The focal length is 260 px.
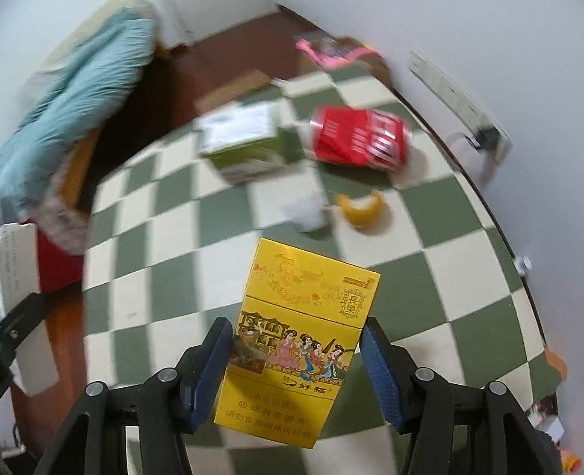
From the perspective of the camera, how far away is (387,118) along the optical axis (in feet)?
0.81

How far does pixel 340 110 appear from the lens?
10.51 inches

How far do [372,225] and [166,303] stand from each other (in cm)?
24.6

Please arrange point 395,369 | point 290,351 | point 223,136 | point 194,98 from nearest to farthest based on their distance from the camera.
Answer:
point 395,369 → point 290,351 → point 223,136 → point 194,98

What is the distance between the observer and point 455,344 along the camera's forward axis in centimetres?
19.3

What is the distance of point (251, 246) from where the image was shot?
0.28m

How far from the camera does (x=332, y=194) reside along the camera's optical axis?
0.942 feet

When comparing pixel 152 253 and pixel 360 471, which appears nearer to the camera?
pixel 360 471

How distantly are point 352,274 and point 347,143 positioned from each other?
0.620ft

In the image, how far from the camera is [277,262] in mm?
113

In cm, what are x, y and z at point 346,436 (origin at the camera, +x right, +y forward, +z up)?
(4.8, 18.1, -17.4)

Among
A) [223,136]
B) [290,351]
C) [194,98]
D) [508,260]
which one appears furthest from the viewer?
[194,98]

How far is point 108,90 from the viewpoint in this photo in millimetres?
752

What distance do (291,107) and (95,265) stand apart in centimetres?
39.7

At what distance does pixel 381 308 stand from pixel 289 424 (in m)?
0.15

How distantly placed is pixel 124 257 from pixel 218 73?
1.49 metres

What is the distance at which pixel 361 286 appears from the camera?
110 mm

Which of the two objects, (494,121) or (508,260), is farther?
(494,121)

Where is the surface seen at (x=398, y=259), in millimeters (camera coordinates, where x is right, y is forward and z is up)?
(103, 240, -21)

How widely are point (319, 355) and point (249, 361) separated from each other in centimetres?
3.1

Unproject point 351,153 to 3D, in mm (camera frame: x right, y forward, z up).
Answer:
(61, 259, 87)

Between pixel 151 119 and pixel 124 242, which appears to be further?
pixel 151 119

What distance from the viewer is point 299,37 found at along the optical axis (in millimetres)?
1184
